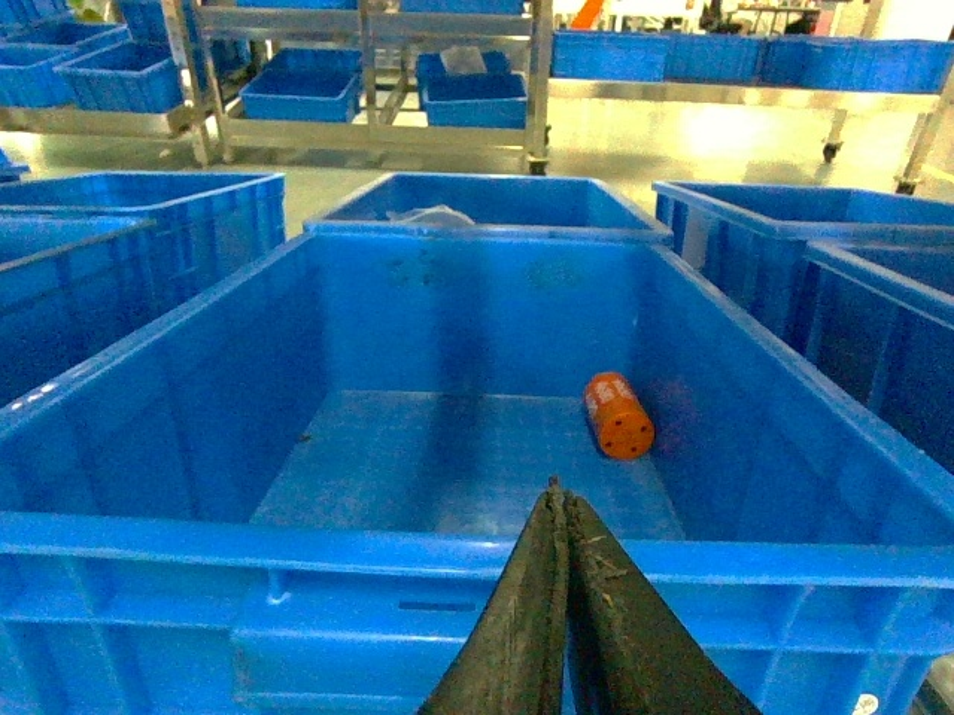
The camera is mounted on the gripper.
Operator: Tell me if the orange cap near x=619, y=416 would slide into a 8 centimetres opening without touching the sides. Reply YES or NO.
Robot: YES
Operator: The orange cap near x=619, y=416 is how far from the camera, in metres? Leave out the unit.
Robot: 0.477
